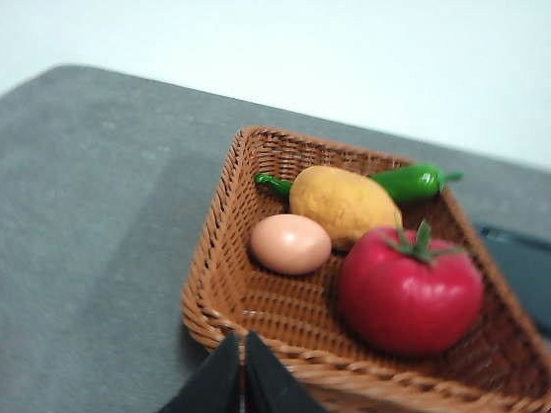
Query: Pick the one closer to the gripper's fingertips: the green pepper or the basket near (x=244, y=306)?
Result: basket
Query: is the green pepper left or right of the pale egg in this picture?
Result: right
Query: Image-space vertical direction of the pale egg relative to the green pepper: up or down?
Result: down
